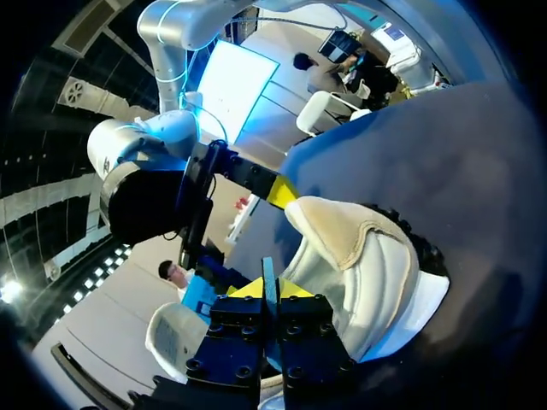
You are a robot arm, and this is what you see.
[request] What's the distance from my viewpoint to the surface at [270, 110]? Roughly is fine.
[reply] 1859mm.
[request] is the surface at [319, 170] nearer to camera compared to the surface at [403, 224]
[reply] No.
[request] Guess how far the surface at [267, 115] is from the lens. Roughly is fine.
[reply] 1897mm.
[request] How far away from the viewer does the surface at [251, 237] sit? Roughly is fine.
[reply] 710mm.
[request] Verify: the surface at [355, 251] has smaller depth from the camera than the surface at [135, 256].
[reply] Yes.
